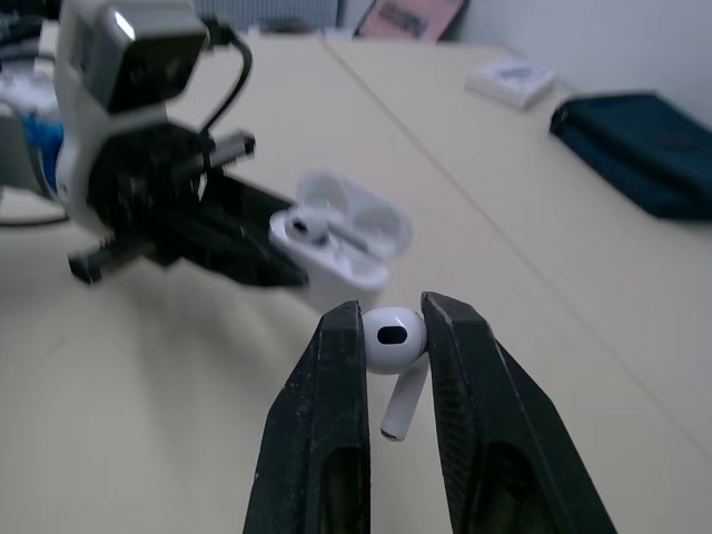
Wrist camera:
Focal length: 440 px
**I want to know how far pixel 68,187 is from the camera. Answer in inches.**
~7.2 in.

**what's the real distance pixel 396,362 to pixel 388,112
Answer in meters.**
~0.499 m.

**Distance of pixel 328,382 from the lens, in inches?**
~2.6 in.

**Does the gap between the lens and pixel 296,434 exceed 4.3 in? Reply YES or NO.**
NO.

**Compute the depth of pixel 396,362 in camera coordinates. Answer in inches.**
~3.6 in.

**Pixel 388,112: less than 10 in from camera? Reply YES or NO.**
NO.

